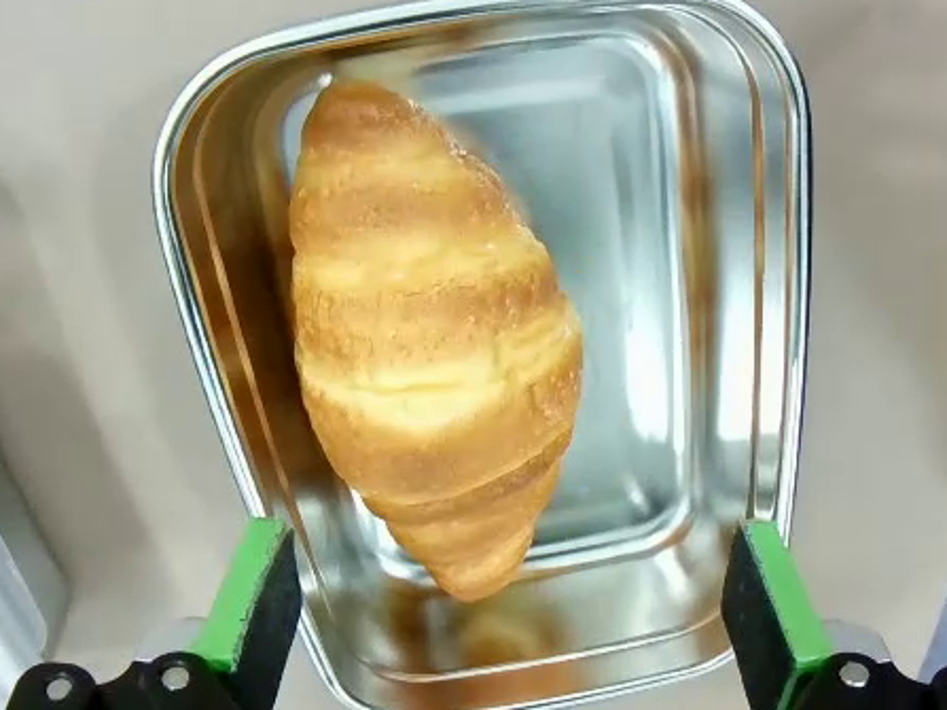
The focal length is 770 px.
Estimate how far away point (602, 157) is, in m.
0.194
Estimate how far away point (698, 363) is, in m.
0.212
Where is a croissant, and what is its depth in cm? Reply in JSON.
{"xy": [429, 359], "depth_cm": 15.8}
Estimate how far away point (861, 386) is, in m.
0.236
